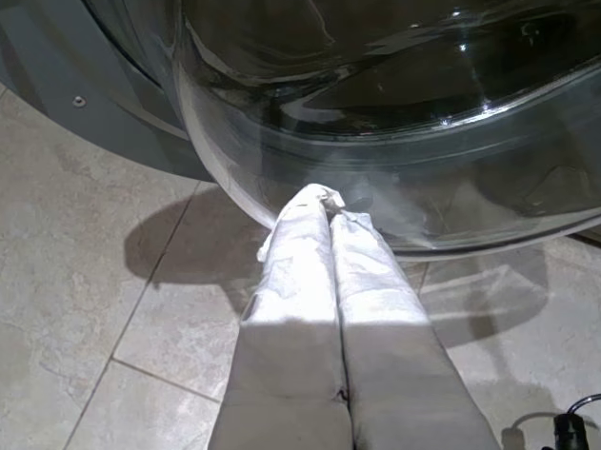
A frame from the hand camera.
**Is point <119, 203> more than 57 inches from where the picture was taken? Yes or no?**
No.

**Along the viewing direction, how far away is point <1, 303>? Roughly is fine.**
30 inches.

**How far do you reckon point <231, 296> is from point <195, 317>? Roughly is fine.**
2 inches.

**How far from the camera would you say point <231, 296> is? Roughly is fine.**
31 inches.

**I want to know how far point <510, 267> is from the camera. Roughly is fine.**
32 inches.

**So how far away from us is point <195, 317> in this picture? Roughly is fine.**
30 inches.

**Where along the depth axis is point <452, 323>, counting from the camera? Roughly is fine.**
30 inches.

